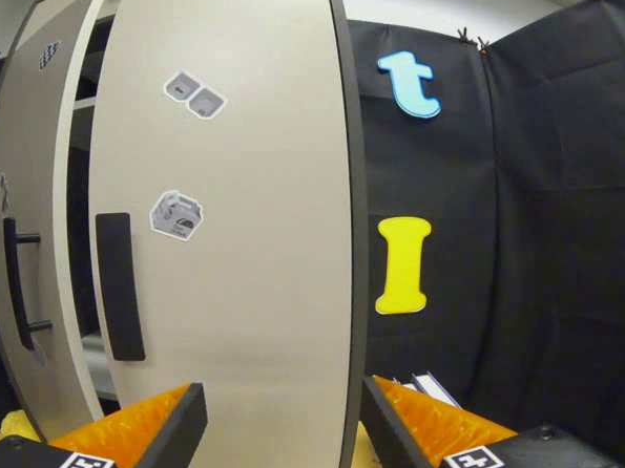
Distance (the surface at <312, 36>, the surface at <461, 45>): 1110 millimetres
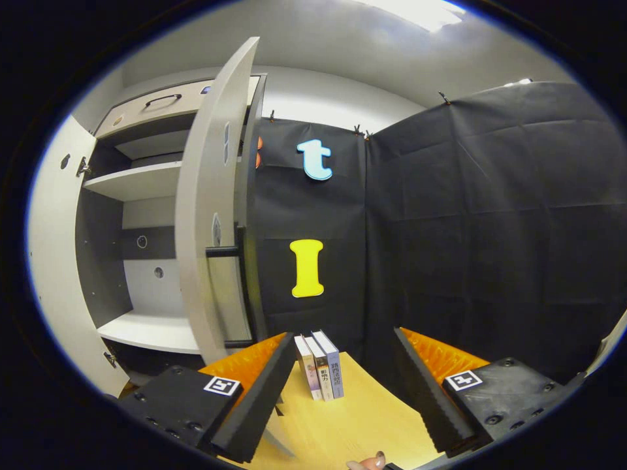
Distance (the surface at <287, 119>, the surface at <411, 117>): 755 millimetres
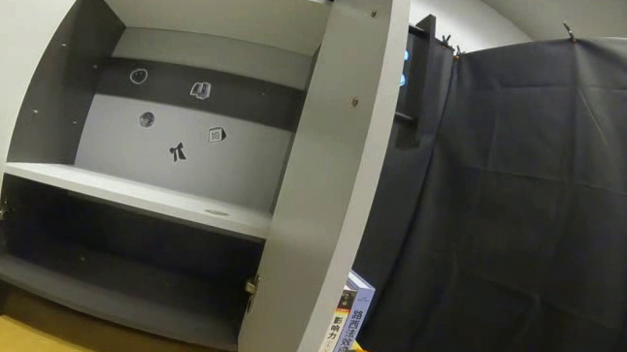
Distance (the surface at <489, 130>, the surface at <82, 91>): 1276 millimetres
